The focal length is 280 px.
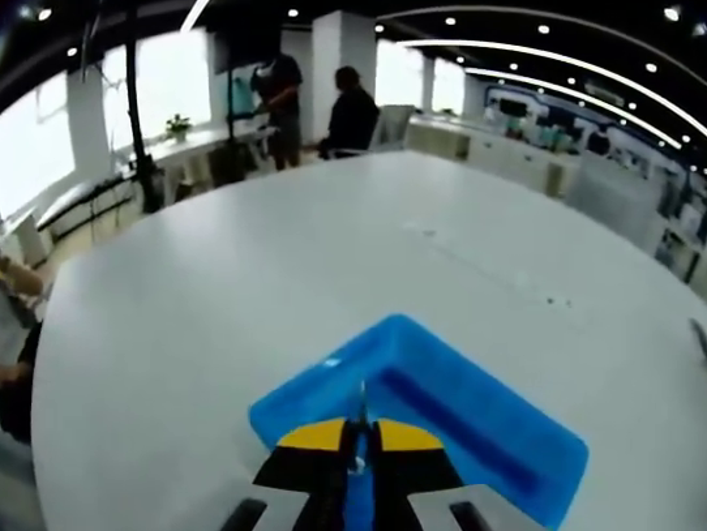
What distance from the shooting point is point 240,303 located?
0.277 m

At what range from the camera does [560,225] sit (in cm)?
49.9

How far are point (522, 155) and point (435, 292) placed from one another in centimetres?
231.7

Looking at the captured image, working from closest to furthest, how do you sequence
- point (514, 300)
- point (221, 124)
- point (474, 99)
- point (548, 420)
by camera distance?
point (548, 420) → point (514, 300) → point (221, 124) → point (474, 99)

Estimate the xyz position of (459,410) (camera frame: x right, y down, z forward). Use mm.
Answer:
(75, 101, 166)

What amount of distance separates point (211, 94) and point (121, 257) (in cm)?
375.9

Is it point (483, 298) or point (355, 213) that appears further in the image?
point (355, 213)

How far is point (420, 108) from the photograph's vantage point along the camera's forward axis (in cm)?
481.9

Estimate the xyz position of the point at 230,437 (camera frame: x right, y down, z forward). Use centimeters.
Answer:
(-9.0, 12.1, 15.6)

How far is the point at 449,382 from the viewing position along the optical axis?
0.169 metres

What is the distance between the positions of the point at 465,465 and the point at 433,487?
0.428ft

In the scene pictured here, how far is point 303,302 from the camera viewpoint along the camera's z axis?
281 millimetres

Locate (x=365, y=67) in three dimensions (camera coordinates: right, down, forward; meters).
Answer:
(0.153, -2.733, 3.086)

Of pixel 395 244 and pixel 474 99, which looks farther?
pixel 474 99

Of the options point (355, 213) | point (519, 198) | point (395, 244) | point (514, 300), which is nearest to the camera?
point (514, 300)

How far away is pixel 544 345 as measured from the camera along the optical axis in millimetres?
229

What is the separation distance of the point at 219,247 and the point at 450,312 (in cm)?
32.4

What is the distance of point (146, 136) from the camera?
99.34 inches

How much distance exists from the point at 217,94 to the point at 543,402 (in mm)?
4223

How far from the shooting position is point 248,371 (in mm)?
207

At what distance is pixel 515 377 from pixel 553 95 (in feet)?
19.556

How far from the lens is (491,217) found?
1.604 ft

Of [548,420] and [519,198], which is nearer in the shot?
[548,420]
